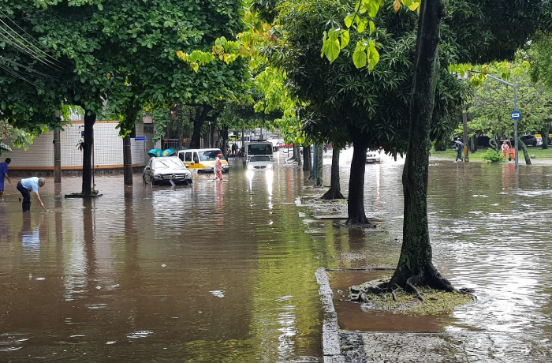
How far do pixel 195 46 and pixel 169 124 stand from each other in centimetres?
4502

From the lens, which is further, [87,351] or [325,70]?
[325,70]

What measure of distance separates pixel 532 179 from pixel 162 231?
21.2m

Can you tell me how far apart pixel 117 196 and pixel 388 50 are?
16.3 metres

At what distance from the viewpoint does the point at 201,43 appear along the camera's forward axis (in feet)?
70.9

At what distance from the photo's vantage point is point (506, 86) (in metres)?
52.7

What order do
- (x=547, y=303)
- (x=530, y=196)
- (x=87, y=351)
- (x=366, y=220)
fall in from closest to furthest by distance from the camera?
(x=87, y=351) → (x=547, y=303) → (x=366, y=220) → (x=530, y=196)

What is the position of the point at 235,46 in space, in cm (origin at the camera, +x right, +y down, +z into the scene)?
(-64, -212, 1150)

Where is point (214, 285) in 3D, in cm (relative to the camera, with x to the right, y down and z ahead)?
(-85, 143, 1012)

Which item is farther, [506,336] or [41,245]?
[41,245]

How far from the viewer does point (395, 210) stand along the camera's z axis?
20.4 meters

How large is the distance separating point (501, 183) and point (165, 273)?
22.3m

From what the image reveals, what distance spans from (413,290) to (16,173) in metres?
40.9

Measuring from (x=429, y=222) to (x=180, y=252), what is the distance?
22.2ft

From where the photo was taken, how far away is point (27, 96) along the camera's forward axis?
21.2 m

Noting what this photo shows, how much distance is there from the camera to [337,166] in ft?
76.7

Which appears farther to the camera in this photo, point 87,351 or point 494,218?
point 494,218

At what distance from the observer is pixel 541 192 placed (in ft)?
83.8

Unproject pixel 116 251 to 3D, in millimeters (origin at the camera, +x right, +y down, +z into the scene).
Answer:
(-2926, 1279, 13469)

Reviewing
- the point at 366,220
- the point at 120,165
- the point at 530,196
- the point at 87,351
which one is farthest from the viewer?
the point at 120,165

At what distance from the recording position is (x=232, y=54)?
12.2 m

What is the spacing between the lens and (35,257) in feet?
42.0

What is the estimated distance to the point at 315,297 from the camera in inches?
362
